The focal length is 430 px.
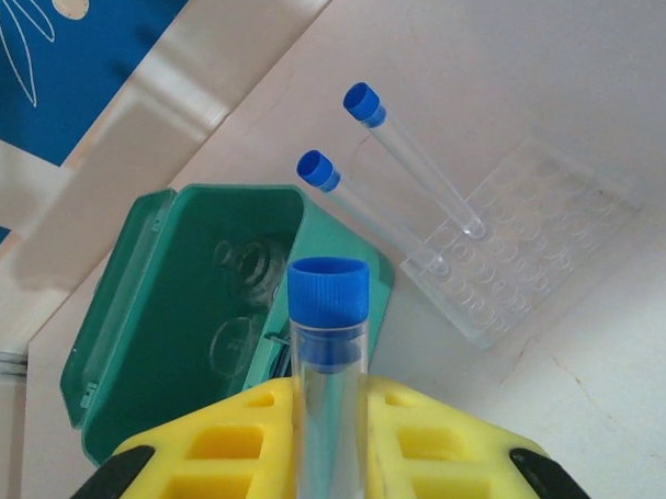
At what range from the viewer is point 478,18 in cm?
39.6

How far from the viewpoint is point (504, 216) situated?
31.5 centimetres

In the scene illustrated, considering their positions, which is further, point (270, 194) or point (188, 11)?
point (188, 11)

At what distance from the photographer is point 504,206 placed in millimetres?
318

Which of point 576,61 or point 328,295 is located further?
point 576,61

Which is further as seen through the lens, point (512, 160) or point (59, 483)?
point (59, 483)

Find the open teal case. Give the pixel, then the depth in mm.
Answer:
(188, 306), 365 mm

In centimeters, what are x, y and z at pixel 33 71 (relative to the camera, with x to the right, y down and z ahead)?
(-33.9, -20.1, 47.9)

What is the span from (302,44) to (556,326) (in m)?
0.460

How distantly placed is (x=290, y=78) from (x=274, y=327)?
39.5cm

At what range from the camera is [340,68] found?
49.2cm

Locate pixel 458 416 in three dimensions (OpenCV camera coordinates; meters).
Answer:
(0.022, 0.029, 0.074)

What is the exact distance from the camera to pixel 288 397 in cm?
8.2

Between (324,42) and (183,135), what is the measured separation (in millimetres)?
232

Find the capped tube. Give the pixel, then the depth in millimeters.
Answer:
[329, 350], 77 millimeters

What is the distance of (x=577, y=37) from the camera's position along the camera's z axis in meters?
0.331

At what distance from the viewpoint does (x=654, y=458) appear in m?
0.223

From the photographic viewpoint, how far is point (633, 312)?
0.819 ft

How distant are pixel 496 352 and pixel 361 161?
21.9 cm
